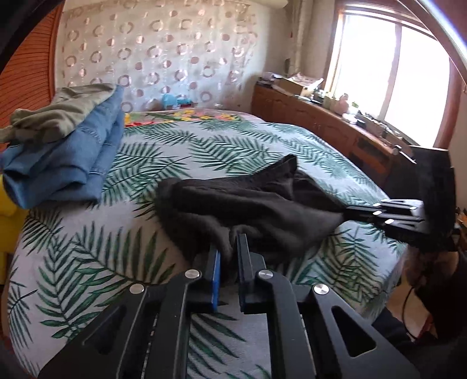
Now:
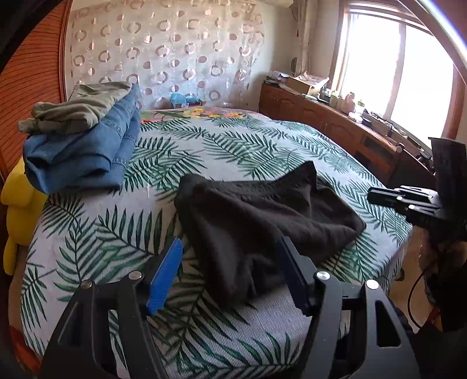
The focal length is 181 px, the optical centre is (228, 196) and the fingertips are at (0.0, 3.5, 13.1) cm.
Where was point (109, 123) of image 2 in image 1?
[86, 130]
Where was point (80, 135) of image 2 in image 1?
[56, 144]
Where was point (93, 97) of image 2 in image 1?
[71, 102]
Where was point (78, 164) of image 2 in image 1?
[54, 176]
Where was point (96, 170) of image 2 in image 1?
[71, 183]
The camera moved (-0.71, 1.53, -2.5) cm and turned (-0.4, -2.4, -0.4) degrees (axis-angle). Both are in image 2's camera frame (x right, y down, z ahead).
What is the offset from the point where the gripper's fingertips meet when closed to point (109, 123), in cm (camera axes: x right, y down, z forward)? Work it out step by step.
In image 1: (86, 130)
Lens distortion: too large to triangulate
Depth by eye ≈ 20.2 cm
Right of the camera ≈ -17.1 cm
Down from the camera ≈ -10.4 cm
From the fingertips = (right, down, depth) - fingertips = (-17.1, -10.4, 20.2) - (0.0, 3.5, 13.1) = (-17.1, -13.9, 7.1) cm
If I closed now, would that point be between the fingertips? no
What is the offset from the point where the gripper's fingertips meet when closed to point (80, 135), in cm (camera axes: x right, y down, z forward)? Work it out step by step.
In image 1: (56, 144)
Lens distortion: too large to triangulate
Depth by eye ≈ 16.3 cm
Right of the camera ≈ -19.0 cm
Down from the camera ≈ -7.7 cm
From the fingertips = (right, down, depth) - fingertips = (-19.0, -7.7, 16.3) - (0.0, 3.5, 13.1) = (-19.0, -11.2, 3.2) cm
If I closed now, would that point be between the fingertips? no
